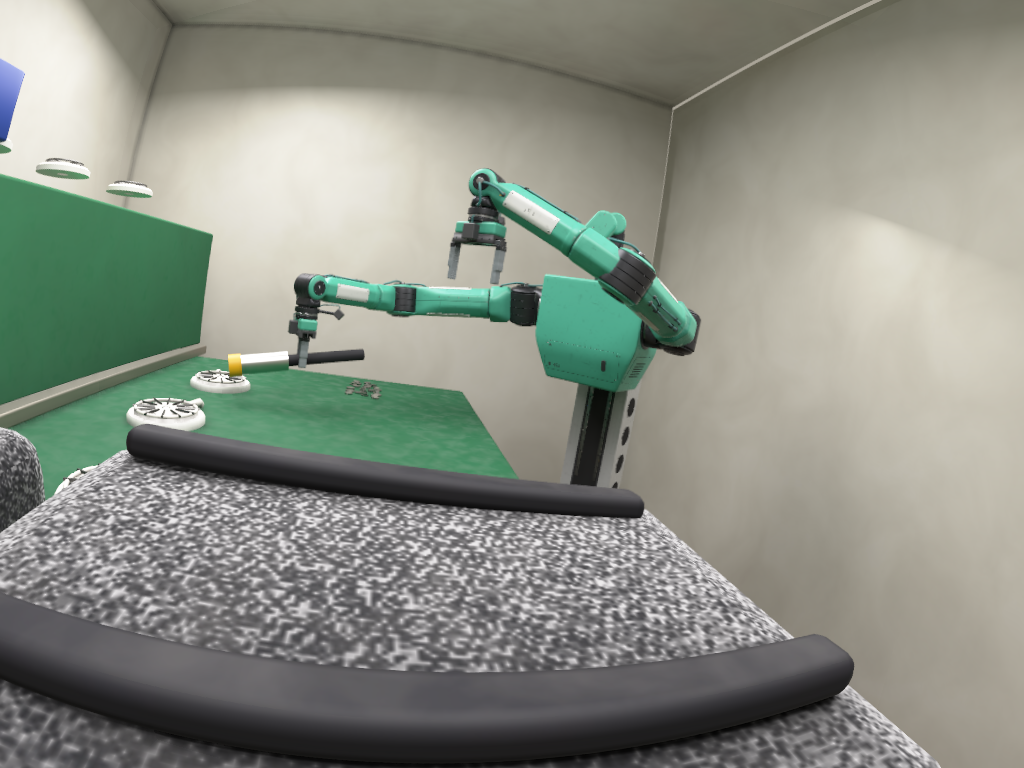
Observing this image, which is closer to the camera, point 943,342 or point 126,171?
point 943,342

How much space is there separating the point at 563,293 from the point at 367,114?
1857 millimetres

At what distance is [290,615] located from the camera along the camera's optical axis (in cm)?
17.4

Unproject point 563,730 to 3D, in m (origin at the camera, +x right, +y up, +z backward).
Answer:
(0.014, -0.096, -0.123)

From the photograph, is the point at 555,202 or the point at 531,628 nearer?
the point at 531,628

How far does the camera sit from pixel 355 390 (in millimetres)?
1721

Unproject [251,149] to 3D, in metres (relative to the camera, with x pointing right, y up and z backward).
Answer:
(-1.424, 1.282, -2.435)

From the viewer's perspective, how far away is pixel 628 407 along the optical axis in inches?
65.04

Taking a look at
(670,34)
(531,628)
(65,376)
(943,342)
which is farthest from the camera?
(670,34)

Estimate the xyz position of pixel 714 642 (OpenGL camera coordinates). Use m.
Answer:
(0.089, -0.113, -0.200)

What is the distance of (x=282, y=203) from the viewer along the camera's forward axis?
8.306 feet

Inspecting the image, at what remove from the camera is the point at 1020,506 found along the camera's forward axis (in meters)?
0.869

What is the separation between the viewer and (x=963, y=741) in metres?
0.807

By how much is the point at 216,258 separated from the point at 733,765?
301.9cm

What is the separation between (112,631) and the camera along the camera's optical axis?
11.3cm

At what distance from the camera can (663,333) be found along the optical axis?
1261 millimetres

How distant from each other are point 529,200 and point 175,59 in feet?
9.027

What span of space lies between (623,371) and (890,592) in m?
1.111

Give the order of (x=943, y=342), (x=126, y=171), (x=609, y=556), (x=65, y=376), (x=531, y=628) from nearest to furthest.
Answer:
1. (x=531, y=628)
2. (x=609, y=556)
3. (x=65, y=376)
4. (x=943, y=342)
5. (x=126, y=171)

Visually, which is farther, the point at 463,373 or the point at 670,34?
the point at 463,373

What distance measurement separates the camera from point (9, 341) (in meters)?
0.811

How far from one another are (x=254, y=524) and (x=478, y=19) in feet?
9.007

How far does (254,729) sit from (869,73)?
2.330 m
